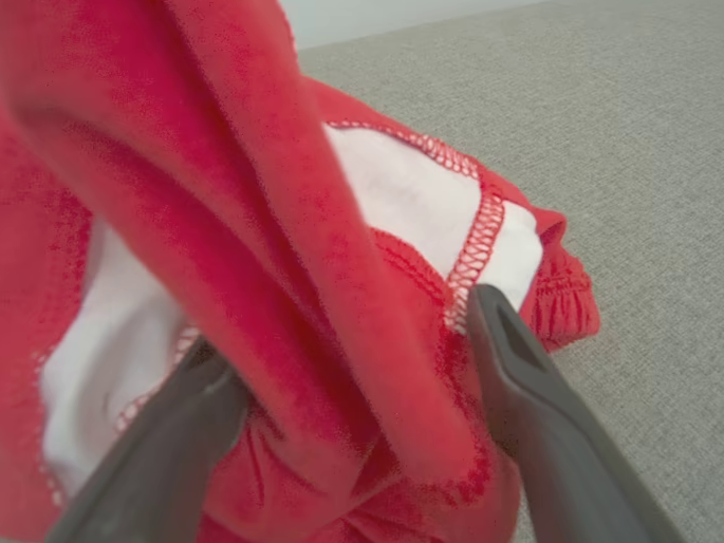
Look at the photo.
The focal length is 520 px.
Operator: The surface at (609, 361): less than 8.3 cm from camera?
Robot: nope
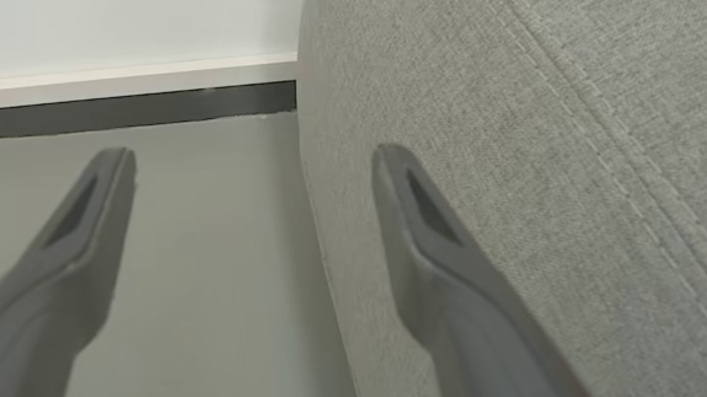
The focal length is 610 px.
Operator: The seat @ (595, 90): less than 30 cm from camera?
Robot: yep
